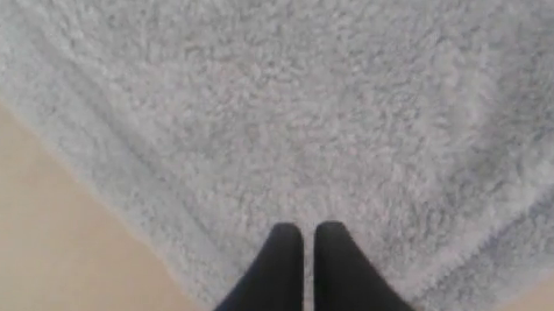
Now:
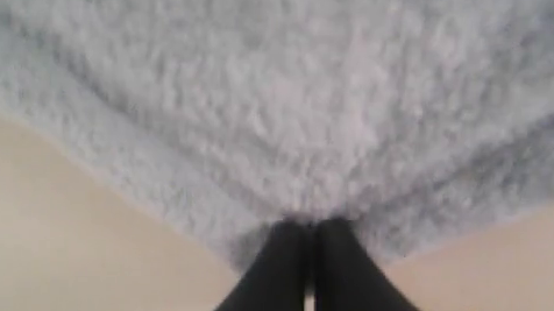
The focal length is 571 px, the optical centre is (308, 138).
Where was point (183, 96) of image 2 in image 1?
hidden
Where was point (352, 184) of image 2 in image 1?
out of view
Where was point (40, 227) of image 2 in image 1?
out of view
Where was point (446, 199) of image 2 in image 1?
out of view
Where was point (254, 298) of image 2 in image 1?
on the gripper
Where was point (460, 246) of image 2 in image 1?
out of view
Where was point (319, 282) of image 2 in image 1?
on the gripper
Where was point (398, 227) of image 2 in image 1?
out of view
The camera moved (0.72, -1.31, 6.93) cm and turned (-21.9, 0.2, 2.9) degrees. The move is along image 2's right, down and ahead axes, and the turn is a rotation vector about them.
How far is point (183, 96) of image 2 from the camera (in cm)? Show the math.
Match in image 1: hidden, so can't triangulate
Estimated depth ≈ 10.6 cm
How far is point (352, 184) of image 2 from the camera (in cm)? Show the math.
Match in image 1: out of view, so can't triangulate
Estimated depth ≈ 11.6 cm
